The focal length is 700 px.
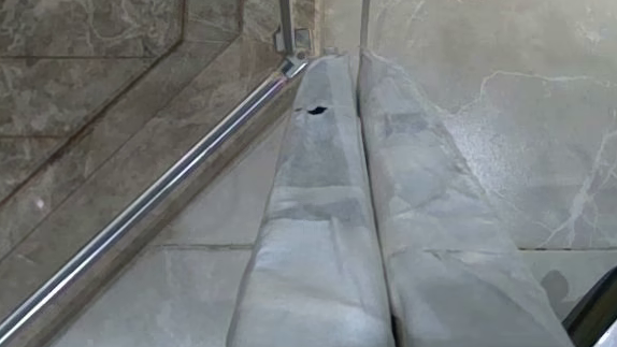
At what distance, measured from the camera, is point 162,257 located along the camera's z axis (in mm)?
667

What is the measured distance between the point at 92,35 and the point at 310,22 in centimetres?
21.8

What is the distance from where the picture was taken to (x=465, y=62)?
0.707m

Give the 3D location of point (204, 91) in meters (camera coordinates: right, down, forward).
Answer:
(-0.103, -0.079, 0.665)

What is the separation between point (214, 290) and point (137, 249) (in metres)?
0.082

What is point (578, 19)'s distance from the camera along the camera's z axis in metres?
0.715

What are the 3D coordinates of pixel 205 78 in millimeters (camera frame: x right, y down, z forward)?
(-103, -92, 668)

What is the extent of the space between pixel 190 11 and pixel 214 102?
0.105 metres

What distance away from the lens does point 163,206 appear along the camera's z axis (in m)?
0.649

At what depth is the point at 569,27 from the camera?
71.4cm

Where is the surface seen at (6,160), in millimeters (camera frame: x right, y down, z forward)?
(-291, -13, 660)

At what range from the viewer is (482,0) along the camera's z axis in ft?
2.352

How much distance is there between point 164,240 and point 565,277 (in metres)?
0.379

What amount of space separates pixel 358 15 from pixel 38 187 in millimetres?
358

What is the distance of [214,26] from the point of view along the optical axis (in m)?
0.692

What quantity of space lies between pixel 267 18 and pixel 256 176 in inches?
6.09

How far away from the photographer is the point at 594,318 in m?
0.444

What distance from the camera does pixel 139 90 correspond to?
678 millimetres
